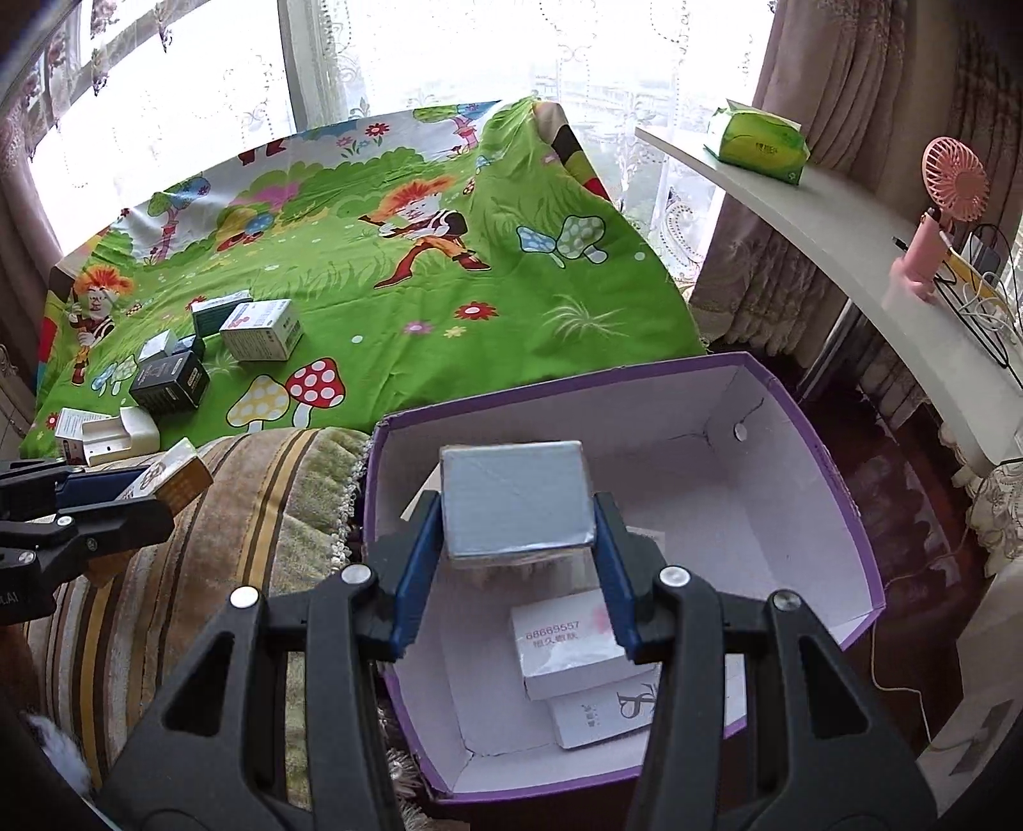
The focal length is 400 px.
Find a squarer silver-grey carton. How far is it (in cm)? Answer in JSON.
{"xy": [516, 502], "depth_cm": 10.9}
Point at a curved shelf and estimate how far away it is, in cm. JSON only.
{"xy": [832, 218], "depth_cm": 32.9}
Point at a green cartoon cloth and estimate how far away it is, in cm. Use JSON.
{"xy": [397, 320], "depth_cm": 33.2}
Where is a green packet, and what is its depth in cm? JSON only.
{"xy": [758, 144], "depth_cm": 36.8}
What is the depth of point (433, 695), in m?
0.192
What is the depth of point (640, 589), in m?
0.074
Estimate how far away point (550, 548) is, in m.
0.102
